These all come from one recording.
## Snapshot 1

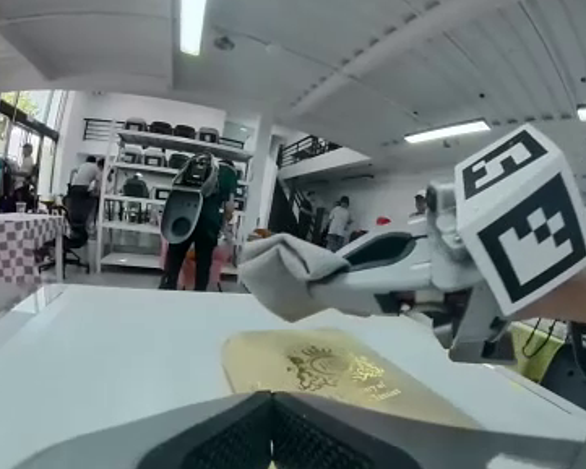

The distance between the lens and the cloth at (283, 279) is 21 cm.
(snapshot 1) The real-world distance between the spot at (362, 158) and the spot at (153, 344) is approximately 580 cm.
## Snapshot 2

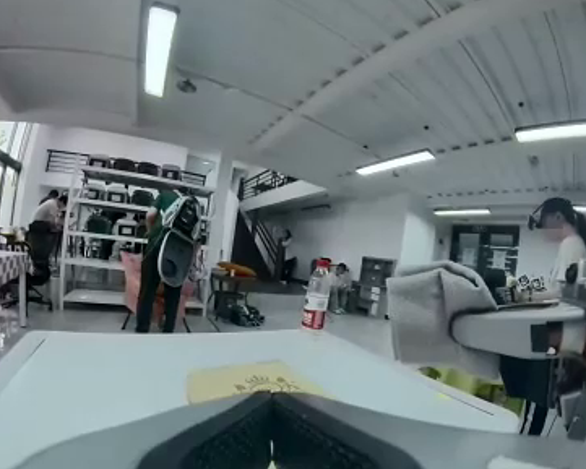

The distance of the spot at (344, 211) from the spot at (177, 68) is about 493 cm.
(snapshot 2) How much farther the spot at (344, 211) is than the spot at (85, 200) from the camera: 372 cm.
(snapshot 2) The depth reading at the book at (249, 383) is 29 cm.
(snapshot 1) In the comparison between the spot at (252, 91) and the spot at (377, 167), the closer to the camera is the spot at (252, 91).
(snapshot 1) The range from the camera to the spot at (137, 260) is 323 cm.
